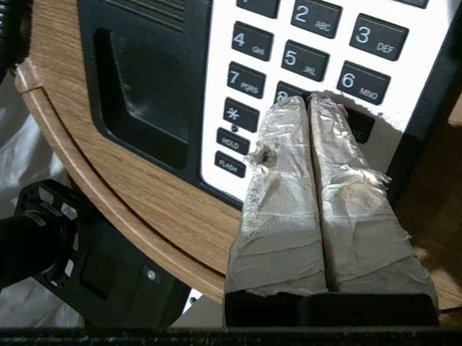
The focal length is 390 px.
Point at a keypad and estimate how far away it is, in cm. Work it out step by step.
Position in the image: (315, 13)
Endpoints: (294, 9), (337, 23)
Size in pixels = sqrt((337 - 294)**2 + (23 - 9)**2) = 45 px
True size ~ 1.5 cm
Depth = focal length * true size / size in pixels = 390 * 1.5 / 45 = 13.0 cm
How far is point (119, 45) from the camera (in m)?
0.177
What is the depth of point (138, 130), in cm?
20.0
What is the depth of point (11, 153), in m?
0.620
